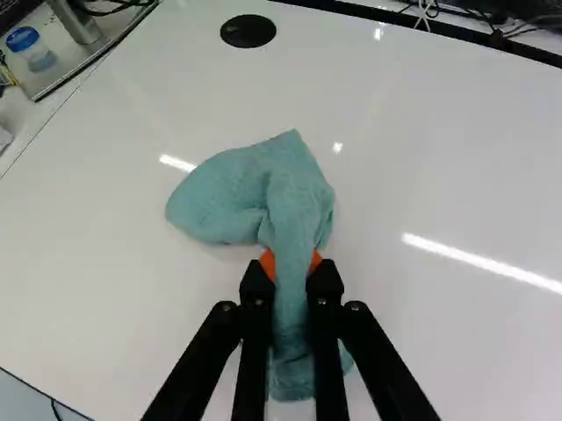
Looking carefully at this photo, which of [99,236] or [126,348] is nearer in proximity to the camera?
[126,348]

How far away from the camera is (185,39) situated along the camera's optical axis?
325mm

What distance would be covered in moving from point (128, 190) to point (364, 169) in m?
0.268

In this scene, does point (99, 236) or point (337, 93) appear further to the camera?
point (337, 93)

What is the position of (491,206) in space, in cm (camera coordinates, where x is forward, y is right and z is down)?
(22.6, 22.2, -1.4)

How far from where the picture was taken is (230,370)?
0.173m

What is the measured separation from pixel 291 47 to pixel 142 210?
0.313 meters

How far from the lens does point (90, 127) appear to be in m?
0.264

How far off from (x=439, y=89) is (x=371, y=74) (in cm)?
9.5

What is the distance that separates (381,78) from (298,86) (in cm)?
11.9

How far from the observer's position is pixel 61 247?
8.23 inches

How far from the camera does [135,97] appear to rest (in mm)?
281

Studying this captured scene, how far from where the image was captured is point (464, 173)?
9.45 inches

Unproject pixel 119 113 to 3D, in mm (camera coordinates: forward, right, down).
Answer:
(272, -223, -140)

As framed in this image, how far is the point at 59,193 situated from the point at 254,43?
330mm

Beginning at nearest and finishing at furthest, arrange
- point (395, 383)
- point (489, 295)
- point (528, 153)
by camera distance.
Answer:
point (395, 383), point (489, 295), point (528, 153)

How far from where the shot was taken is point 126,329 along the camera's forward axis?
18.4 cm

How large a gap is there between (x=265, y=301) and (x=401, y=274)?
0.472 feet

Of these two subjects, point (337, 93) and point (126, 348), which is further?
point (337, 93)

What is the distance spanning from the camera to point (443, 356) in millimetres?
177

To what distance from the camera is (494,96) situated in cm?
28.3

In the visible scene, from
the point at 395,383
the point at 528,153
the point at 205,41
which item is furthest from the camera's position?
the point at 205,41

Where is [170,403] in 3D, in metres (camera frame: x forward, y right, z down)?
(0.080, -0.046, 0.071)
